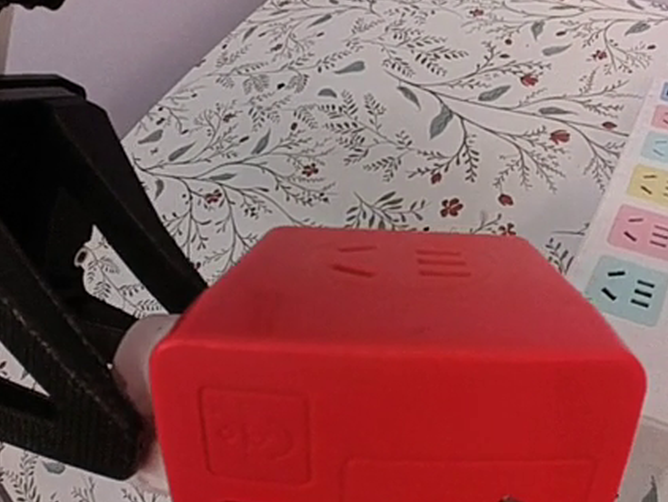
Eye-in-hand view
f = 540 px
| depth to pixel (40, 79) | 0.137 metres |
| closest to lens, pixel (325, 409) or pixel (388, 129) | pixel (325, 409) |
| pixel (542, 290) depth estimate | 0.077 metres |
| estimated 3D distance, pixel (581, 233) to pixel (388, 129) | 0.186 metres |
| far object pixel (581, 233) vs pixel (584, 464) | pixel (581, 233) |
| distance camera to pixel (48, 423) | 0.084 metres |
